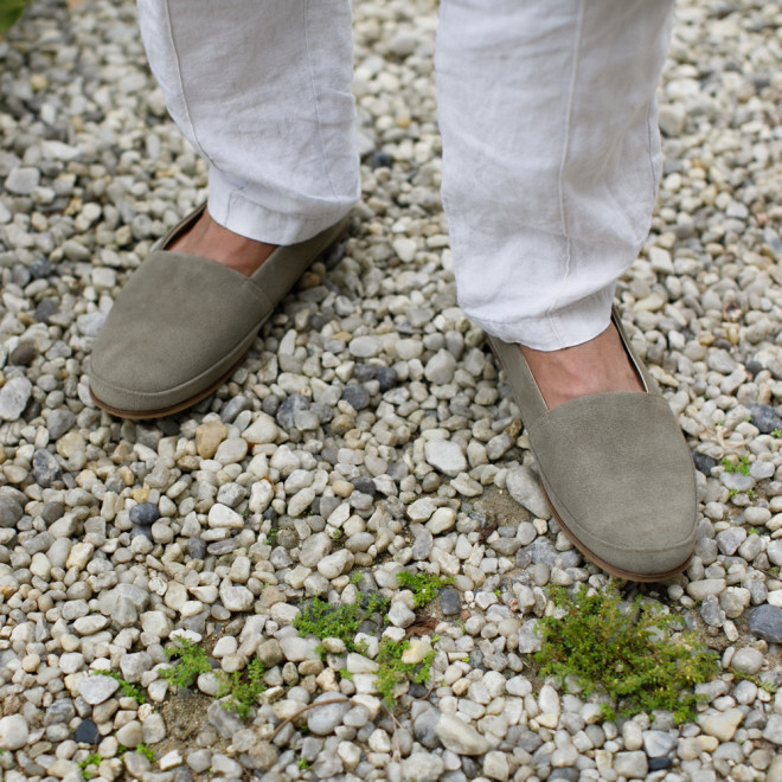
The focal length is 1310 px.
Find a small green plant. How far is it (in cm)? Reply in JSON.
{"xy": [623, 653], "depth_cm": 78.5}
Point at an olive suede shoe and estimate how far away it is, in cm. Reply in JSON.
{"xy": [613, 472], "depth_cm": 83.0}
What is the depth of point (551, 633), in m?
0.803
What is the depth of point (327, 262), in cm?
102.5
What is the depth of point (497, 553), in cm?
85.6
